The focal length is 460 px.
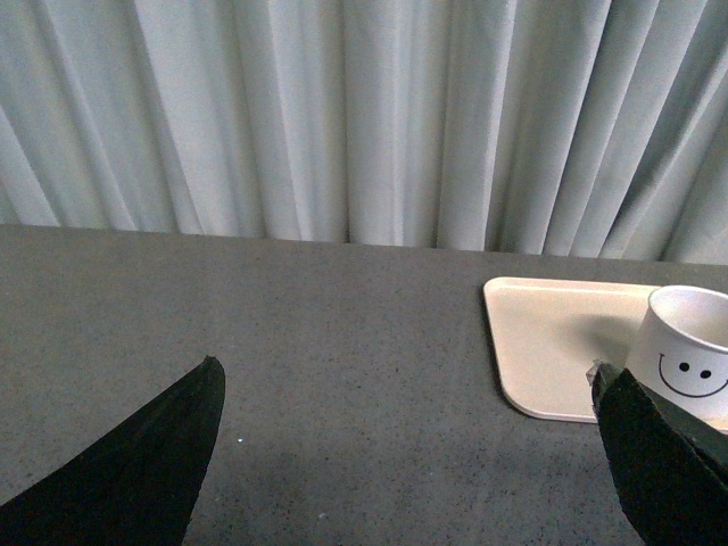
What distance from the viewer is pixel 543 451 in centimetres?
37.4

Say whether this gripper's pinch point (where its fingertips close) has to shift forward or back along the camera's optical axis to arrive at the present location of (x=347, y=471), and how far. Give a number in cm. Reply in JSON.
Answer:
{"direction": "forward", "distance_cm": 25.4}

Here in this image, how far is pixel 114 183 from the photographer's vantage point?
2.255ft

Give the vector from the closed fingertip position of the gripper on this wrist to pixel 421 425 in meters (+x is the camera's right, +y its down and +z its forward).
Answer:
(0.042, 0.107, 0.295)

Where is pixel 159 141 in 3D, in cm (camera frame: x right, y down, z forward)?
(-28.6, -19.4, 63.4)

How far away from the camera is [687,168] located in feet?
1.973

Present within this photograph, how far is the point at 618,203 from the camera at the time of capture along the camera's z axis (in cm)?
61.5

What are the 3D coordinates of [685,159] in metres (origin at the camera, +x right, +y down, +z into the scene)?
(0.423, -0.158, 0.591)

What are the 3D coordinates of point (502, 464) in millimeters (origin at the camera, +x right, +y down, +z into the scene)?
(111, 149, 363)

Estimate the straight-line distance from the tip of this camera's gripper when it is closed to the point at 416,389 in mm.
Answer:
347

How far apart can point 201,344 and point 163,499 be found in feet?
1.448

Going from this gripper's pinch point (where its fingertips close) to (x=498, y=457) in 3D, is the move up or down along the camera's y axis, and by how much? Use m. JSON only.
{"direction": "down", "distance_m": 0.124}

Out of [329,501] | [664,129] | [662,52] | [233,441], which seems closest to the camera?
[329,501]

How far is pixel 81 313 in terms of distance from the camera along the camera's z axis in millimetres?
547

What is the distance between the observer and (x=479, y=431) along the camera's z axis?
391mm

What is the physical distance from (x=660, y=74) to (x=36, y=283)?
32.25 inches

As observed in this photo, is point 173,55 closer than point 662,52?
No

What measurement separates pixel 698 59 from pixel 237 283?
61.6cm

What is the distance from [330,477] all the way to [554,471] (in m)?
0.177

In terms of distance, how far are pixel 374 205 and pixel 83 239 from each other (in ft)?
1.573

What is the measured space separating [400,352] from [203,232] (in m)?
0.413

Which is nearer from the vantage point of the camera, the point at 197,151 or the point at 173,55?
the point at 173,55

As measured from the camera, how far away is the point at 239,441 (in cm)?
37.8

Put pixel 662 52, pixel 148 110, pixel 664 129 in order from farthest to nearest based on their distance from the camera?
pixel 148 110 > pixel 664 129 > pixel 662 52

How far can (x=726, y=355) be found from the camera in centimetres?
35.5

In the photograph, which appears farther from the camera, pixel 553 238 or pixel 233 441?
pixel 553 238

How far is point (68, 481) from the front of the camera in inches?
2.53
